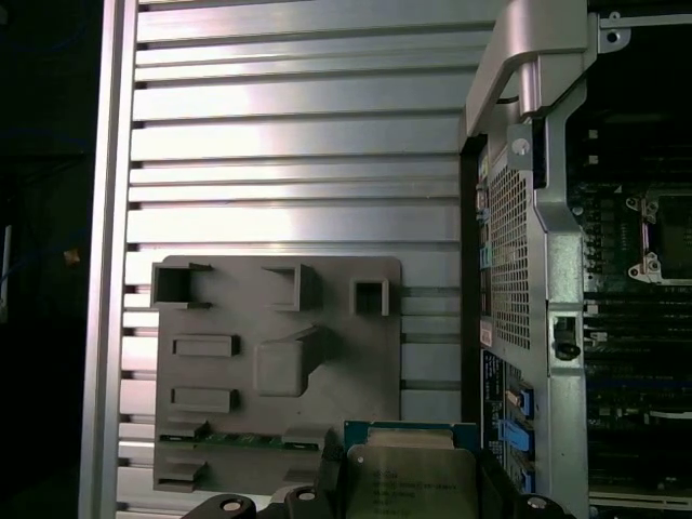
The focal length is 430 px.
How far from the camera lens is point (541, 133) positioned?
21.9 cm

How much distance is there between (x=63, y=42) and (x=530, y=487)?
1.772m

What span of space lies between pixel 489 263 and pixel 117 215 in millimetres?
343

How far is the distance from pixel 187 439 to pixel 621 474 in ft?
1.128

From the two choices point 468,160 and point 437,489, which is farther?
point 468,160

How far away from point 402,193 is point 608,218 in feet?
0.539

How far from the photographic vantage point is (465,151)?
35.0cm

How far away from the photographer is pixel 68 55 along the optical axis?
138.5 centimetres

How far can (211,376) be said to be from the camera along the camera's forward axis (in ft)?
1.237

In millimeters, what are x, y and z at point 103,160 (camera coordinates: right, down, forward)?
(-237, -103, 416)

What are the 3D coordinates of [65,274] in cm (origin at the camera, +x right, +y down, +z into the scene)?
(-88.2, 2.5, 133.7)

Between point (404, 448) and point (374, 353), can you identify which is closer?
point (404, 448)

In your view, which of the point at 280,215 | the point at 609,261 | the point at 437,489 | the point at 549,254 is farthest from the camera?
the point at 280,215

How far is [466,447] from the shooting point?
0.147 m

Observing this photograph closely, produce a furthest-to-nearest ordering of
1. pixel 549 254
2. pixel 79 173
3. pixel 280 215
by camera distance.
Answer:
1. pixel 79 173
2. pixel 280 215
3. pixel 549 254

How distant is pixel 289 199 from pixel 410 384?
0.196 meters

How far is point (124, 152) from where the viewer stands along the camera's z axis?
0.415 metres

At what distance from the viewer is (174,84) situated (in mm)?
413

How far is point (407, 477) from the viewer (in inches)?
5.30

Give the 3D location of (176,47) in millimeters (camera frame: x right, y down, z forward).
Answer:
(-165, -214, 415)

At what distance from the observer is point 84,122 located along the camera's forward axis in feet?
4.484

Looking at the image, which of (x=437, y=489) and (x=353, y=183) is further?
(x=353, y=183)

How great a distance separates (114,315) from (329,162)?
0.817ft
